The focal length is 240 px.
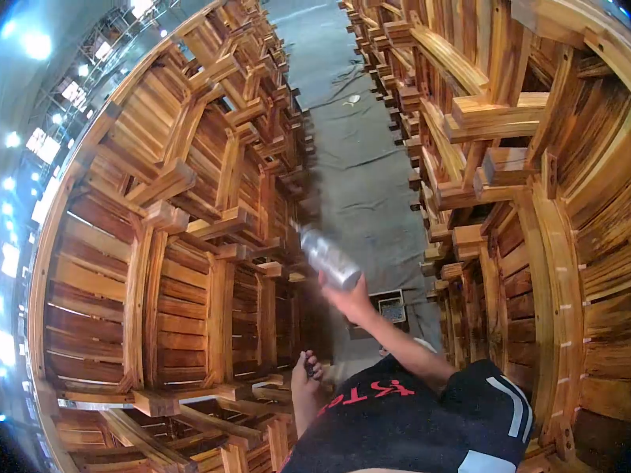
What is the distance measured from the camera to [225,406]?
834 millimetres

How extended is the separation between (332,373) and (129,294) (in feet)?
4.05

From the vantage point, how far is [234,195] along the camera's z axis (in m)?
0.91

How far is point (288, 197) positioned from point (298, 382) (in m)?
1.10

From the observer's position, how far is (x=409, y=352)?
1.210 ft

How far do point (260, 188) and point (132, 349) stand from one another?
0.96 m

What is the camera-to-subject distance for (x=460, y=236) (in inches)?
21.25

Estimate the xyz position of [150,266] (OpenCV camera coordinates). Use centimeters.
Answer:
(-41.7, 7.8, 50.5)

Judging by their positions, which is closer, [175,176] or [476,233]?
[476,233]

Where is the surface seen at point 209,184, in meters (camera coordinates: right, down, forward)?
(-0.403, -0.194, 0.847)

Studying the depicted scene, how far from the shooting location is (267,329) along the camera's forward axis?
102.2cm

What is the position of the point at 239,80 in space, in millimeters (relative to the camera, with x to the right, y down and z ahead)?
(-463, -922, 1172)

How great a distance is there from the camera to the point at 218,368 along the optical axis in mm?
643

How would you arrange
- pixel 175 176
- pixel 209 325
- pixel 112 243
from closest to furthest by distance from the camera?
1. pixel 112 243
2. pixel 175 176
3. pixel 209 325

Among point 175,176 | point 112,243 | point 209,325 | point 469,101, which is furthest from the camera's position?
point 209,325

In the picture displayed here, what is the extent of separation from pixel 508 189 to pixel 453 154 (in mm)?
384

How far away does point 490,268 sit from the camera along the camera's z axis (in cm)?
49.6

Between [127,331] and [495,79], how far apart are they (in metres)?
0.88

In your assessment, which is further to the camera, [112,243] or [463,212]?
[463,212]

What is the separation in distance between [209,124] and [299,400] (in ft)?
3.45

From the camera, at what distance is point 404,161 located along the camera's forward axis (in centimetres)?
180.4

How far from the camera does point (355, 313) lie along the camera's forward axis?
0.39m
